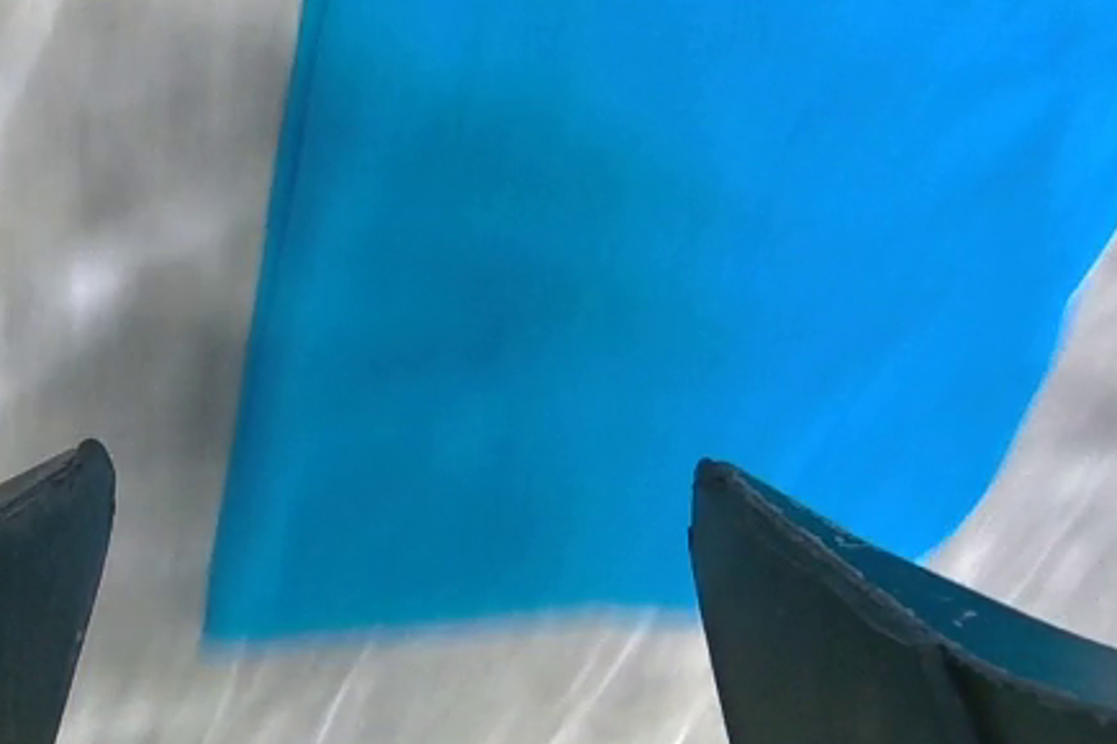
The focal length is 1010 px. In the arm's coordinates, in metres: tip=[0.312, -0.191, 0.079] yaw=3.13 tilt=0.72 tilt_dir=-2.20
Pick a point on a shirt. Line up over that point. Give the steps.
Shirt: at (699, 198)
Going straight down, the gripper lands at: (267, 355)
Error right in the image ≈ 0.105 m
Error up in the image ≈ 0.025 m
Image right, in the arm's axes = (cos(yaw), sin(yaw)) = (cos(3.13), sin(3.13)) = (-1.000, 0.012)
Image up, in the arm's axes = (-sin(yaw), cos(yaw)) = (-0.012, -1.000)
Move = error right · image right + error up · image up = 0.105 · (-1.000, 0.012) + 0.025 · (-0.012, -1.000) = (-0.105, -0.024) m
Target = tip + move = (0.312, -0.191) + (-0.105, -0.024) = (0.207, -0.215) m
Distance to move = √((-0.105)² + (-0.024)²) = 0.108 m
Already lined up (within 0.02 m)? 0.108 ≥ 0.02, so no
